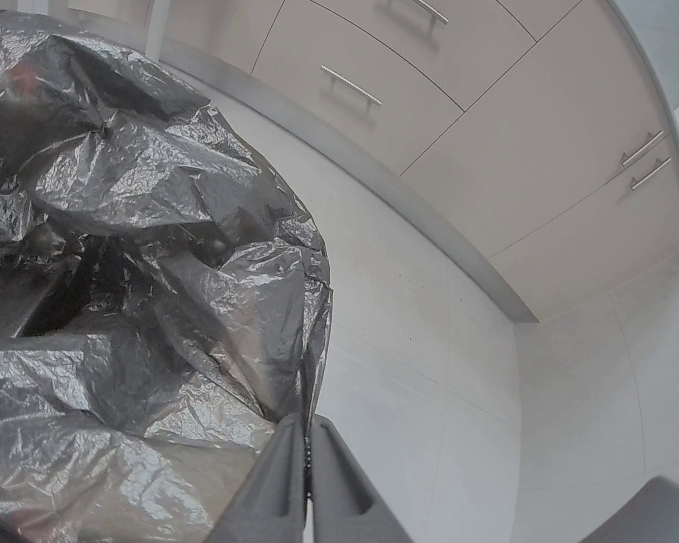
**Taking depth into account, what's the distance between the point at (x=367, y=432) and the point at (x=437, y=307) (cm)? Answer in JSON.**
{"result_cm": 39.6}

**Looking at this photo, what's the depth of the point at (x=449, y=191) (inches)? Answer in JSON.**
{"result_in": 24.7}

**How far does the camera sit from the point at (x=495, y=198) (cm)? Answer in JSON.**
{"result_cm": 60.4}

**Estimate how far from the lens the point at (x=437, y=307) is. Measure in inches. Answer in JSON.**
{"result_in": 26.4}

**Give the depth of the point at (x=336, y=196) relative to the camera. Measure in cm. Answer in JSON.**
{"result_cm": 63.7}

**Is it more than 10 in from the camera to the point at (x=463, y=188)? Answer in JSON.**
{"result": true}

